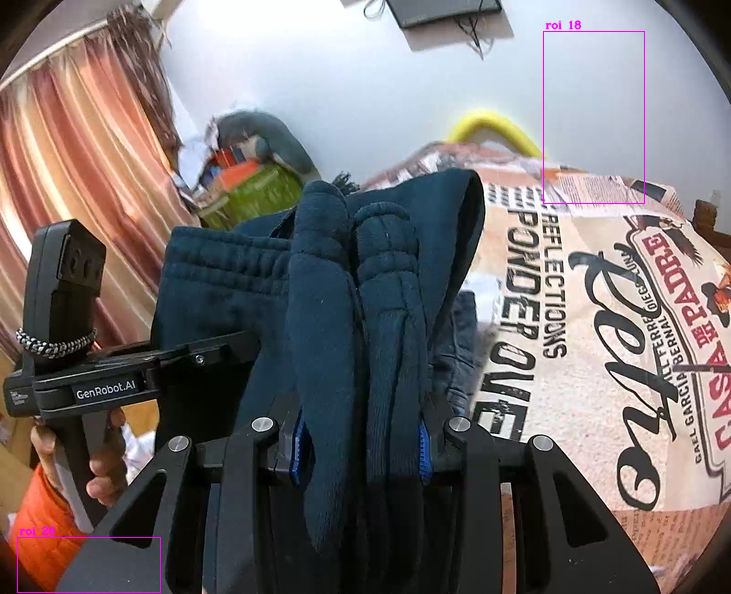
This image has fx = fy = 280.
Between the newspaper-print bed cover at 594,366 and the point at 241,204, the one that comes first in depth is the newspaper-print bed cover at 594,366.
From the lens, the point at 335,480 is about 7.0 cm away.
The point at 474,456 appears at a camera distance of 6.1 cm.
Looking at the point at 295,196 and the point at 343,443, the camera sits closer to the point at 343,443.
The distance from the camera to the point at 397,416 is 7.9 cm.
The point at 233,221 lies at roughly 133.1 cm from the camera.
